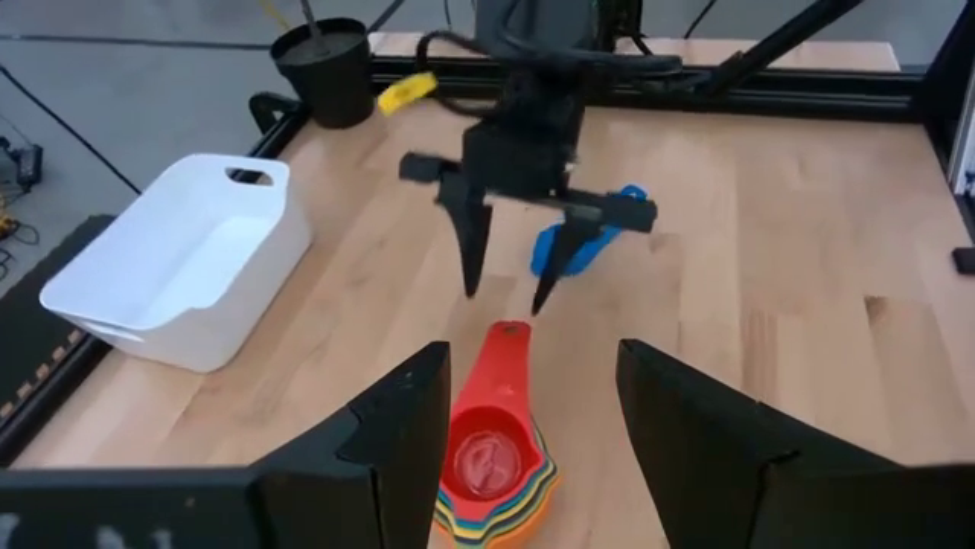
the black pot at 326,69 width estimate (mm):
96
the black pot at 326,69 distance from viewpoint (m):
0.573
